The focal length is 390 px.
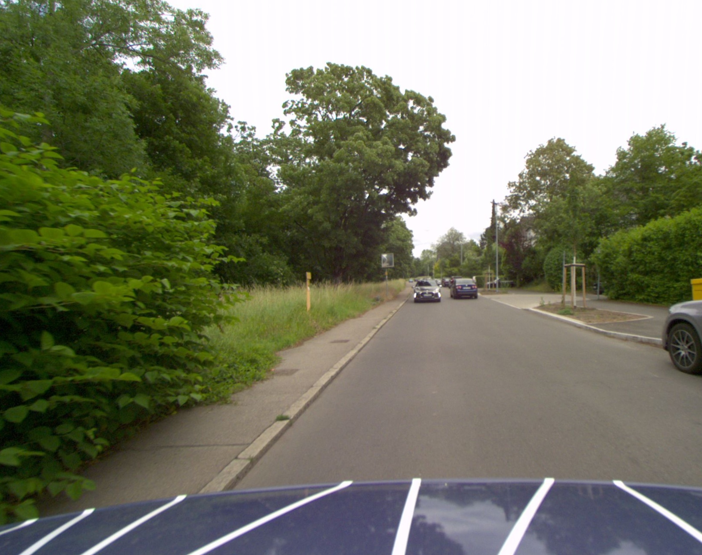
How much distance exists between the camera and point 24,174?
2924mm

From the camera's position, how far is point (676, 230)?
13.1m

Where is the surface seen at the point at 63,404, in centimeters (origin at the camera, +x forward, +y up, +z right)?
(273, -78, -170)

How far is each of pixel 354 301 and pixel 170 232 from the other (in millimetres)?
17283

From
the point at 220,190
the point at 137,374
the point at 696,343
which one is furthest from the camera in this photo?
the point at 220,190

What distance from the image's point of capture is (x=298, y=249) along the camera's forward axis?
4344 centimetres

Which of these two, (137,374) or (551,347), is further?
(551,347)

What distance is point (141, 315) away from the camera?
310cm

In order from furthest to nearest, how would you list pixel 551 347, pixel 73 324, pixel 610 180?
pixel 610 180 > pixel 551 347 > pixel 73 324

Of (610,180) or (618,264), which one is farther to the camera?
(610,180)

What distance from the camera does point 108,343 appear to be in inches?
119

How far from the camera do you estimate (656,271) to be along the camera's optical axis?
14956 millimetres

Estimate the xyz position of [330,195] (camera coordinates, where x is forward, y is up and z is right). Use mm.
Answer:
(26123, 5274, -981)

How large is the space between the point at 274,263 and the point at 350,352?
21.7 meters

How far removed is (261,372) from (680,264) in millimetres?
16167

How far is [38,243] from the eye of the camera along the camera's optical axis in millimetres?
2870

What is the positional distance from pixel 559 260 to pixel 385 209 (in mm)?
14140

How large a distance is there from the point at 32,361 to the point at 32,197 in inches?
44.1

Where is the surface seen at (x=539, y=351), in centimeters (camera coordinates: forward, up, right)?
(792, -161, 415)

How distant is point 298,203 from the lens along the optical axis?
28.5 m

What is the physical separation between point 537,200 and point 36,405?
39.9m

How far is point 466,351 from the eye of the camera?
8368 mm

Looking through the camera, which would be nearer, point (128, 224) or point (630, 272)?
point (128, 224)
